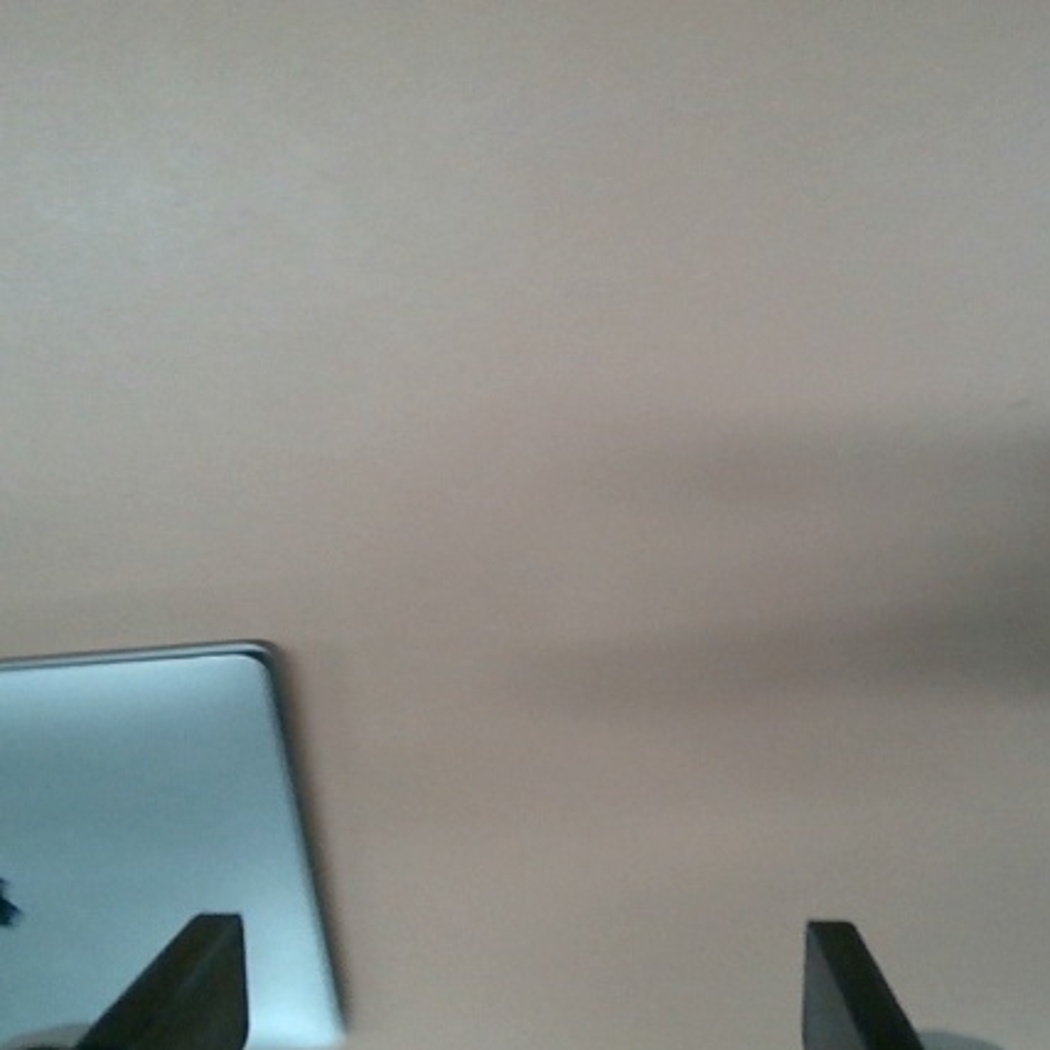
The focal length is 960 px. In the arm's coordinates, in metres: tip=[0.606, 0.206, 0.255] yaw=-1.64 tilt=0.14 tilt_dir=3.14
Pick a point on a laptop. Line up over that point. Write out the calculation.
Laptop: pixel (18, 822)
Where the gripper would land: (559, 582)
Offset right in the picture ≈ -0.248 m
Offset up in the picture ≈ -0.105 m
Picture right, in the arm's axes = (cos(yaw), sin(yaw)) = (cos(-1.64), sin(-1.64)) = (-0.069, -0.998)
Picture up, in the arm's axes = (-sin(yaw), cos(yaw)) = (0.998, -0.069)
Move = offset right · picture right + offset up · picture up = -0.248 · (-0.069, -0.998) + (-0.105) · (0.998, -0.069) = (-0.088, 0.255) m
Target = tip + move = (0.606, 0.206) + (-0.088, 0.255) = (0.518, 0.461) m
Length of the move = √((-0.088)² + 0.255²) = 0.270 m
Lined up before the move (within 0.02 m)? 0.270 ≥ 0.02, so no
